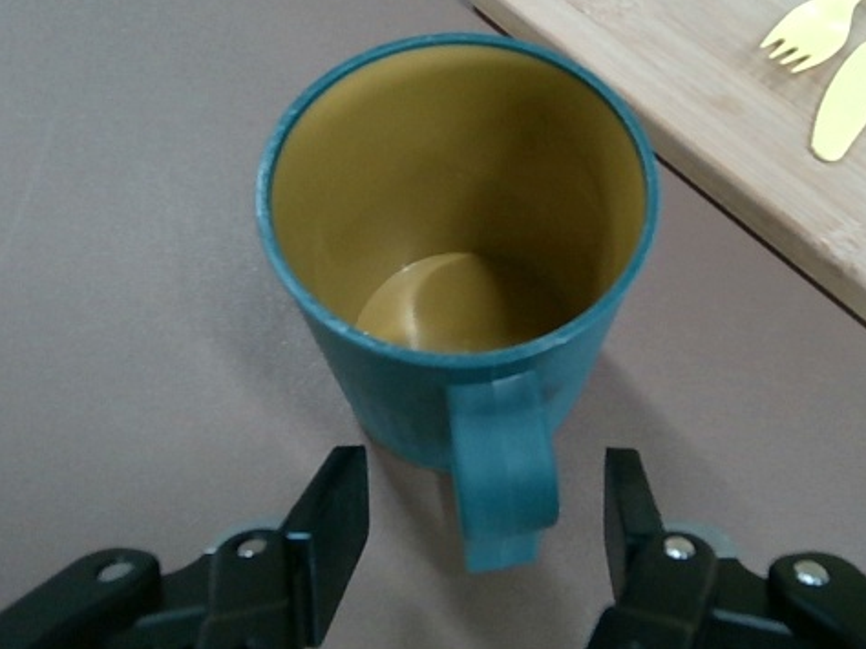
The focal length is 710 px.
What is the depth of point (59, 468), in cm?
20.1
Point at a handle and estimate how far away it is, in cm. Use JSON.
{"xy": [499, 434], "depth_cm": 13.0}
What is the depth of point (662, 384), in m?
0.23
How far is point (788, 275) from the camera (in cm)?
25.2
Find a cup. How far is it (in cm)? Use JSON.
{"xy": [455, 196], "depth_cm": 20.8}
